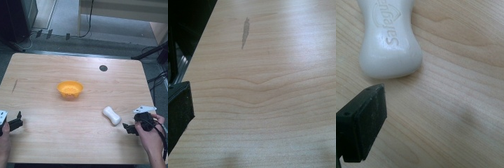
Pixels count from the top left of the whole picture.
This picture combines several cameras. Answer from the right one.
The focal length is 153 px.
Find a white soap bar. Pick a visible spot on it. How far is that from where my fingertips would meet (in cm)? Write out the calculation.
Where the fingertips would meet: at (446, 92), depth ≈ 11.2 cm
White soap bar: at (390, 38), depth ≈ 11.6 cm
Forward = object depth − fingertip depth = 11.6 − 11.2 = 0.4 cm
Right of the fingertips ≈ -4.3 cm
Down from the fingertips ≈ -4.1 cm
Distance = √(forward² + right² + down²) = √(0.4² + (-4.3)² + (-4.1)²) = 6.0 cm
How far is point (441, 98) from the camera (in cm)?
13.7
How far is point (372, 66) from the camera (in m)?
0.12
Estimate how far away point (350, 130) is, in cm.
6.2
